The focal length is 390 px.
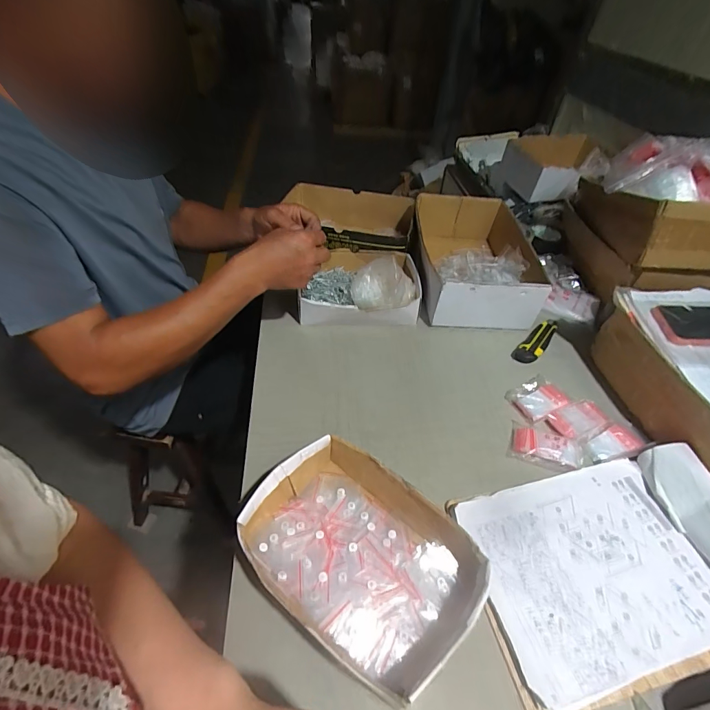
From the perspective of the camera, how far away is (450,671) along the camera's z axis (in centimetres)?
39.0

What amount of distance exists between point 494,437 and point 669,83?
929 mm

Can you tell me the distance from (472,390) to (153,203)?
78.3cm

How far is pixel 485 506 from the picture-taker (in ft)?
1.632

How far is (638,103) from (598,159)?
201 mm

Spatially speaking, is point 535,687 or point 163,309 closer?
point 535,687

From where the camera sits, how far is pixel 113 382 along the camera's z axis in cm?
53.2

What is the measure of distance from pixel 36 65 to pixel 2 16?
0.059 metres

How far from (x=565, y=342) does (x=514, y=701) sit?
549 millimetres

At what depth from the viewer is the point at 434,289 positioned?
697 millimetres

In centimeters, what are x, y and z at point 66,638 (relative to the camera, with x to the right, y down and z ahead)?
(-15.6, 15.4, 21.0)

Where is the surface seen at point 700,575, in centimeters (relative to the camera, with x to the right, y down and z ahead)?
(40.4, 25.8, 45.5)

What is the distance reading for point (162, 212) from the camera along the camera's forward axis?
885mm

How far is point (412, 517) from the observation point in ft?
1.548

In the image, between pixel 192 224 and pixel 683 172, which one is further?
pixel 192 224

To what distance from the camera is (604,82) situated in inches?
38.58

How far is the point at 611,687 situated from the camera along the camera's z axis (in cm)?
38.3

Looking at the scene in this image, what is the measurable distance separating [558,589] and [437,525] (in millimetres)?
154

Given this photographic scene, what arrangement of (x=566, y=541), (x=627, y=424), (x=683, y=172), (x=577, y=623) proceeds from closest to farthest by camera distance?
(x=577, y=623)
(x=566, y=541)
(x=627, y=424)
(x=683, y=172)

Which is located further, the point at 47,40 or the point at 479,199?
the point at 479,199

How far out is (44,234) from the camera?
0.528m

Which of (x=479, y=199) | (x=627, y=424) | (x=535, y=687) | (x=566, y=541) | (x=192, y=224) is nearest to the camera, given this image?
(x=535, y=687)

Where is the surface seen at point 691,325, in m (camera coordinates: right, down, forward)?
(0.504, -0.045, 0.583)
